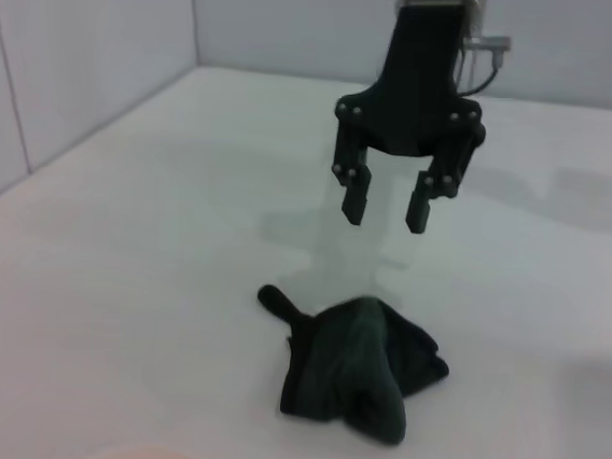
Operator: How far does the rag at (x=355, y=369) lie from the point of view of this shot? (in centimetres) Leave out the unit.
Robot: 41
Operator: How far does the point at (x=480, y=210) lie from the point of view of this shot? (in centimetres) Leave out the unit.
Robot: 61
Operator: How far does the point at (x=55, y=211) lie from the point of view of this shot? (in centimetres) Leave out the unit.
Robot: 59
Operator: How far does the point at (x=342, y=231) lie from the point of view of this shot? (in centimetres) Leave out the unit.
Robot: 57
